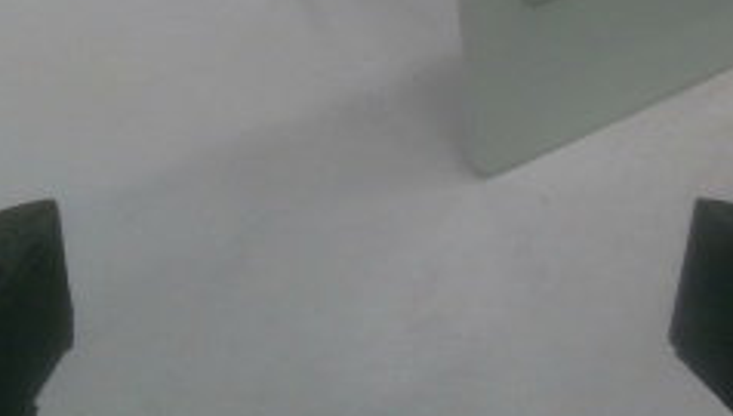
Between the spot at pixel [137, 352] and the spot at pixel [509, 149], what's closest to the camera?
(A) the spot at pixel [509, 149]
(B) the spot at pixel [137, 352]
B

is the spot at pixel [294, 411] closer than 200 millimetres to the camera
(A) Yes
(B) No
A

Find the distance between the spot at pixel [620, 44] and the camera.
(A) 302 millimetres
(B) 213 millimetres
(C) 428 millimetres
B

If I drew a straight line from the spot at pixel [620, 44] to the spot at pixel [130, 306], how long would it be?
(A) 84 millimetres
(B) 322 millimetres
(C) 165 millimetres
C

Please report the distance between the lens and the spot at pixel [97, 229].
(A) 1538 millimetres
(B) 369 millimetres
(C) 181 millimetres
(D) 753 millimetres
C

